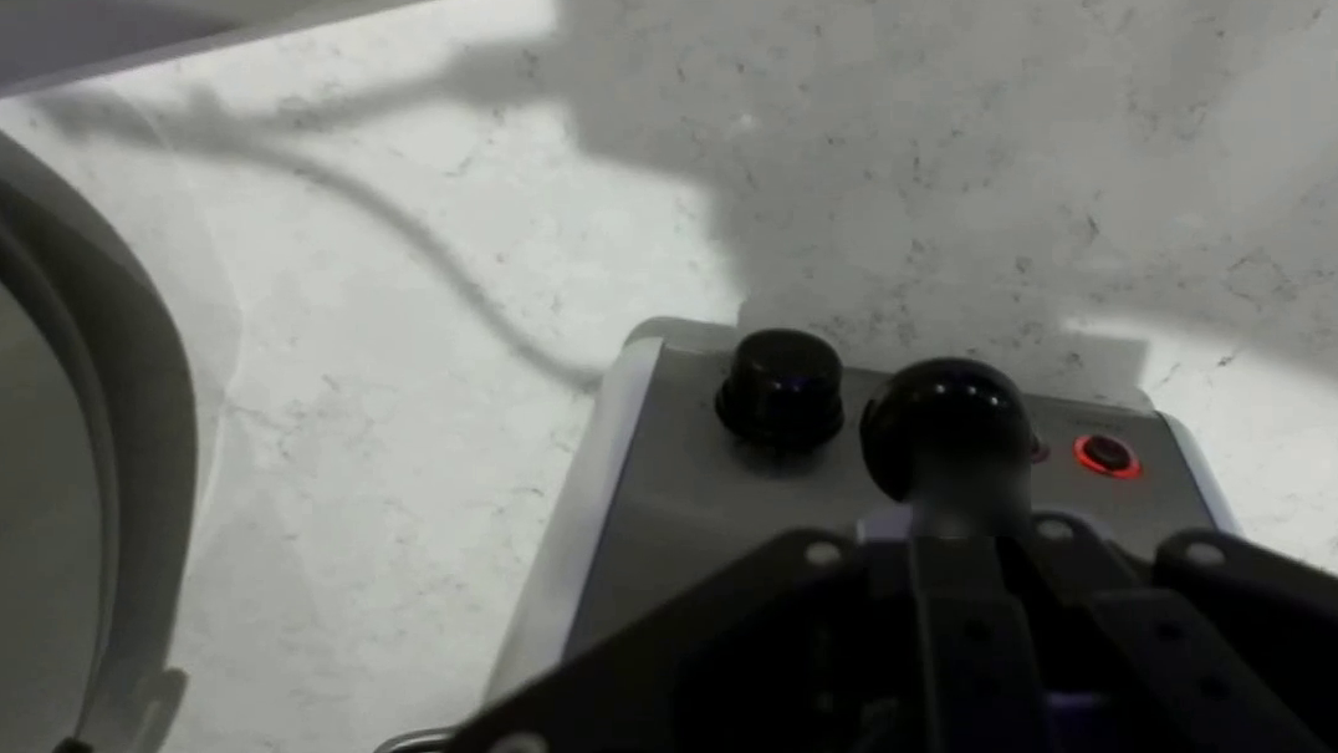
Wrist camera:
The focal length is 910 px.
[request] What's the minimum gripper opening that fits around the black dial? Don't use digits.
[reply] three centimetres
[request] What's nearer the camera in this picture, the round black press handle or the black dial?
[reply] the round black press handle
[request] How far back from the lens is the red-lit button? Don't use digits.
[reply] twenty-one centimetres
